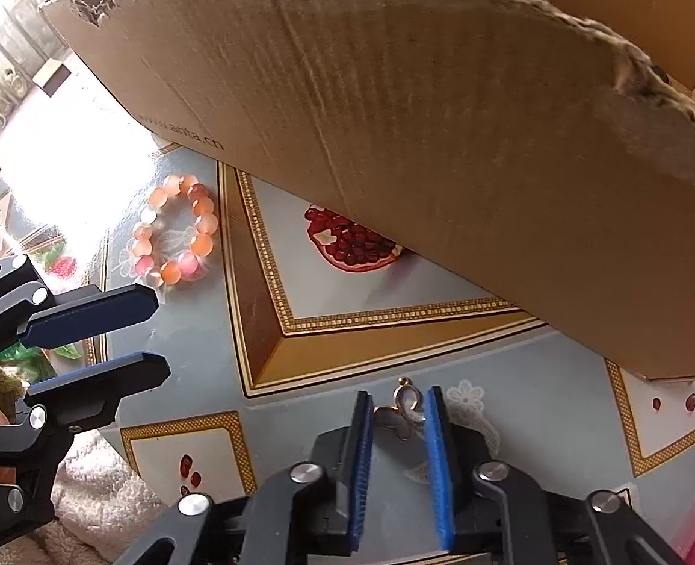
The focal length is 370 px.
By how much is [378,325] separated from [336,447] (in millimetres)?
60

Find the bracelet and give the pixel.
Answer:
[175, 231]

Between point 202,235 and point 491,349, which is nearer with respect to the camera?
point 491,349

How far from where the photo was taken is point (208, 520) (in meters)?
0.063

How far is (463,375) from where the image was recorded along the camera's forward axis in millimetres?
130

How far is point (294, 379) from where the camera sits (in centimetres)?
14.0

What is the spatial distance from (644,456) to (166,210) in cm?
25.3

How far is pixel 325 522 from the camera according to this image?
65 mm

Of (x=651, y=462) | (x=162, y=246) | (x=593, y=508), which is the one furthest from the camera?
(x=162, y=246)

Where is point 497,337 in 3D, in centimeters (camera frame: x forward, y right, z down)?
(13.1, 5.7, 2.1)

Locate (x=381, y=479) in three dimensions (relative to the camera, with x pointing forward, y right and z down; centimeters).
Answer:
(12.4, 1.1, 7.3)

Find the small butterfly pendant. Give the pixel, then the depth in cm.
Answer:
(404, 412), 12.8 cm

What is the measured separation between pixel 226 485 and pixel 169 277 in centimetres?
9.5

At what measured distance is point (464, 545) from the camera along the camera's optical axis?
0.057 metres

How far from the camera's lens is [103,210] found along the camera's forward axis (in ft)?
0.616

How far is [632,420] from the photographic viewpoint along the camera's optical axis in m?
0.111

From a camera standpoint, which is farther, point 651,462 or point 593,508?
point 651,462

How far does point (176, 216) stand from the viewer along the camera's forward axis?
6.75 inches

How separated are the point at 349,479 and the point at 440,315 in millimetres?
78
